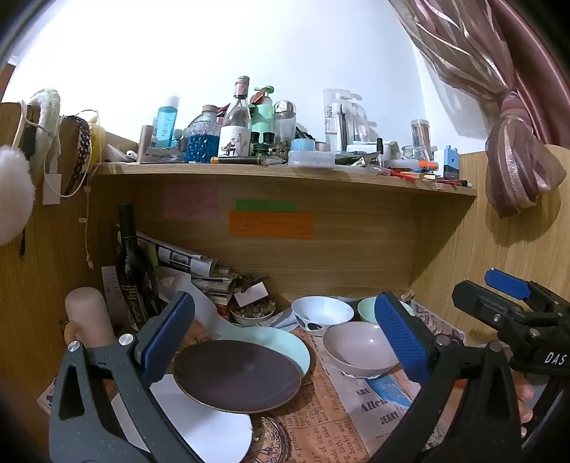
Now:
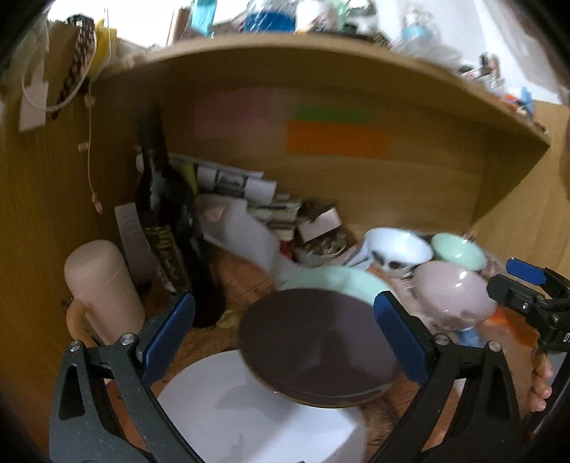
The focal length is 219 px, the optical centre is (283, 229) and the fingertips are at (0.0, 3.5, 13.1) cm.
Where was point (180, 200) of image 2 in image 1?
[144, 269]
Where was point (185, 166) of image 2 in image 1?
[150, 245]
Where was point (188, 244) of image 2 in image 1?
[149, 302]
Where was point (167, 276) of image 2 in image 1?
[134, 319]
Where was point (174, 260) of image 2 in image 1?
[138, 308]
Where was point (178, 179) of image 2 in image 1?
[143, 256]
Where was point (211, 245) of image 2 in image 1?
[164, 302]
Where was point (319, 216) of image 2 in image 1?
[250, 287]
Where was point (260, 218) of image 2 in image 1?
[201, 287]
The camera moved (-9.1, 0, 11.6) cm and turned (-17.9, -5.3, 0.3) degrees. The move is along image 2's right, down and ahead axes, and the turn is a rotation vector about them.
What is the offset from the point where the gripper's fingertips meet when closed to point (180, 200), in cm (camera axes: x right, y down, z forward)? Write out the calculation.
Match in image 1: (144, 269)
Lens distortion: too large to triangulate
Estimated depth ≈ 21.4 cm
Right of the camera ≈ -11.0 cm
Down from the camera ≈ -3.1 cm
Offset = (right, down, depth) − fingertips = (-11.0, -3.1, 21.4) − (0.0, 3.5, 13.1) = (-11.0, -6.6, 8.3) cm
Between the fingers? no
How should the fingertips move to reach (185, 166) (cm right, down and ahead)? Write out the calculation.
Match in image 1: (150, 245)
Lens distortion: too large to triangulate
Estimated depth ≈ 26.3 cm
Right of the camera ≈ -13.1 cm
Down from the camera ≈ -8.5 cm
Offset = (right, down, depth) − fingertips = (-13.1, -8.5, 26.3) − (0.0, 3.5, 13.1) = (-13.1, -12.0, 13.2) cm
Between the fingers? no
